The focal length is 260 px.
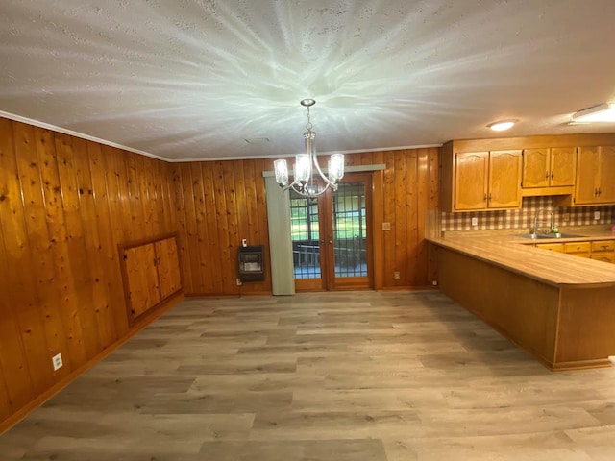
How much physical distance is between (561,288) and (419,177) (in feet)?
7.90

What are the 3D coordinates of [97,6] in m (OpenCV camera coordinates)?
(-0.82, -0.87, 1.02)

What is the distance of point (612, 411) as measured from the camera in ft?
6.03

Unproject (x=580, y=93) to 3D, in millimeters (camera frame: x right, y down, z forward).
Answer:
(2178, -1091, 2098)

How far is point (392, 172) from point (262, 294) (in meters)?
2.91

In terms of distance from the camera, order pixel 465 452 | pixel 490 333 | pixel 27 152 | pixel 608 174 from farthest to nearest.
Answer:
pixel 608 174 > pixel 490 333 > pixel 27 152 > pixel 465 452

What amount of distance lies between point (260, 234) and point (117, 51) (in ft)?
10.6

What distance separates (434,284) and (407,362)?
7.13ft

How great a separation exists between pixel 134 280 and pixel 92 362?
3.10 feet

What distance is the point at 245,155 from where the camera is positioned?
4.05m

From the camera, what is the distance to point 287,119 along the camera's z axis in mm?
2480

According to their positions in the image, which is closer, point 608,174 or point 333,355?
point 333,355

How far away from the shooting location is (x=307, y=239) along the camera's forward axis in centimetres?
445

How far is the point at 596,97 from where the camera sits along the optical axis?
2199mm

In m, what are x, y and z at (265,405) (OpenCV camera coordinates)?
(-0.32, 1.36, 2.04)

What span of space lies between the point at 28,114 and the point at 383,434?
3536mm

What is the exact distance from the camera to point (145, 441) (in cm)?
178

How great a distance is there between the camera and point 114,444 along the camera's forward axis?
5.80 ft

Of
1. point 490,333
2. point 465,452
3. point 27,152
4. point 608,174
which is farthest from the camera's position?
point 608,174

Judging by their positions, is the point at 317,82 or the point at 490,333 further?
the point at 490,333

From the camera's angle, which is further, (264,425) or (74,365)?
(74,365)

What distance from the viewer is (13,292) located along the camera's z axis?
2018 millimetres

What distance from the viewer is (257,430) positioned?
183cm
